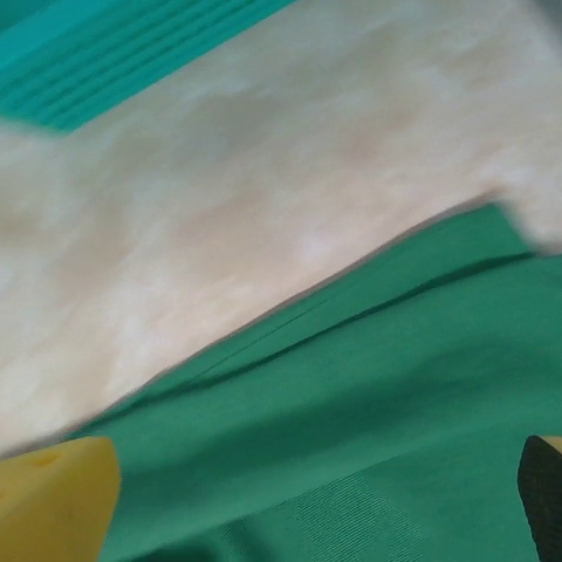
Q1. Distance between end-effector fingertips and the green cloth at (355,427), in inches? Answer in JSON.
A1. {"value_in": 6.4}

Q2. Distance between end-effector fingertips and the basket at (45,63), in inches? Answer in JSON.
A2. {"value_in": 8.8}

